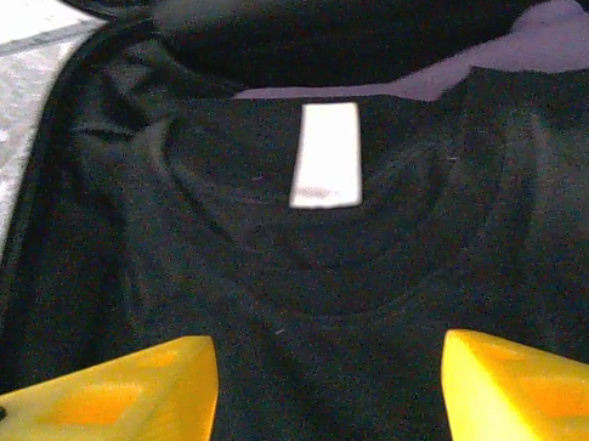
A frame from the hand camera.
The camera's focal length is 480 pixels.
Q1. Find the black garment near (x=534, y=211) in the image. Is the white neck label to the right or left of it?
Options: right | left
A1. left

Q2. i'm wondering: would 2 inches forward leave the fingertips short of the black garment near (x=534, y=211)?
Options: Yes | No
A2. Yes

